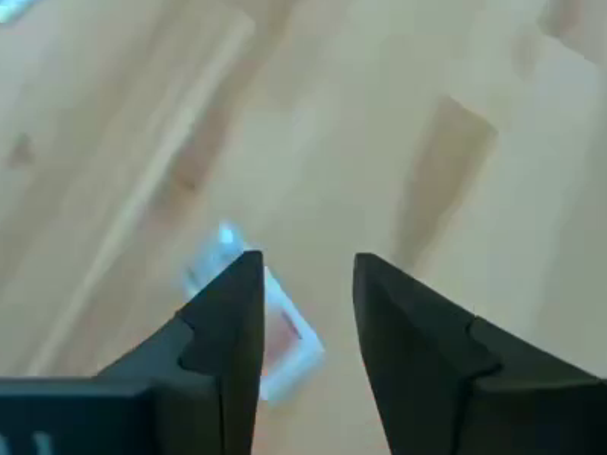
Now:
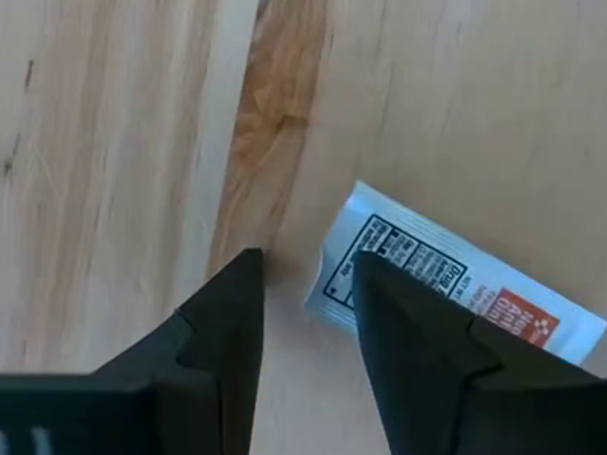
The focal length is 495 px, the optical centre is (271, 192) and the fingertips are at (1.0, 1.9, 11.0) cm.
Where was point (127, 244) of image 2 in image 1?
[77, 226]
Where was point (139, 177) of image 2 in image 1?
[99, 192]
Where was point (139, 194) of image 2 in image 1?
[95, 201]
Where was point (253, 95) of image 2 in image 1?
[174, 168]
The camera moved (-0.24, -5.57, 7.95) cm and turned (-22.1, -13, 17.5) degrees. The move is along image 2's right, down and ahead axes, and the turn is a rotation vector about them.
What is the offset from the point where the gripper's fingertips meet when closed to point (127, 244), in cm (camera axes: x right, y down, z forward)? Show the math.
In image 1: (77, 226)
Lens distortion: small
Corrected for the turn = (77, 226) rotated by (22.1, 13, -17.5) degrees = (183, 75)
Disparity in y = 75 - 244 = -169 px
Pixels from centre = 75 - 192 = -117 px
Depth = (focal length × move down - pixels from centre × move ahead) / disparity = (495 × (-5.57) - (-117) × 7.95) / (-169) = (-2757.15 - (-930.15)) / (-169) = -1827 / (-169) = 10.8 cm
Right of the camera = (x - centre x) × depth / focal length = (127 - 271) × 10.8 / 495 = -3.1 cm
Down from the camera = (y - centre y) × depth / focal length = (244 - 192) × 10.8 / 495 = 1.1 cm
Offset = (right, down, depth) - fingertips = (-3.1, 1.1, 10.8) - (1.0, 1.9, 11.0) = (-4.1, -0.8, -0.2) cm
Between the fingers? maybe
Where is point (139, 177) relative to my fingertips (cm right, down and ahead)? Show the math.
In image 1: (99, 192)
Lens distortion: small
Corrected for the turn = (99, 192) rotated by (22.1, 13, -17.5) degrees = (189, 36)
Disparity in y = 36 - 177 = -141 px
Pixels from centre = 36 - 192 = -156 px
Depth = (focal length × move down - pixels from centre × move ahead) / disparity = (495 × (-5.57) - (-156) × 7.95) / (-141) = (-2757.15 - (-1240.2)) / (-141) = -1516.95 / (-141) = 10.8 cm
Right of the camera = (x - centre x) × depth / focal length = (139 - 271) × 10.8 / 495 = -2.9 cm
Down from the camera = (y - centre y) × depth / focal length = (177 - 192) × 10.8 / 495 = -0.3 cm
Offset = (right, down, depth) - fingertips = (-2.9, -0.3, 10.8) - (1.0, 1.9, 11.0) = (-3.9, -2.2, -0.2) cm
Between the fingers? no
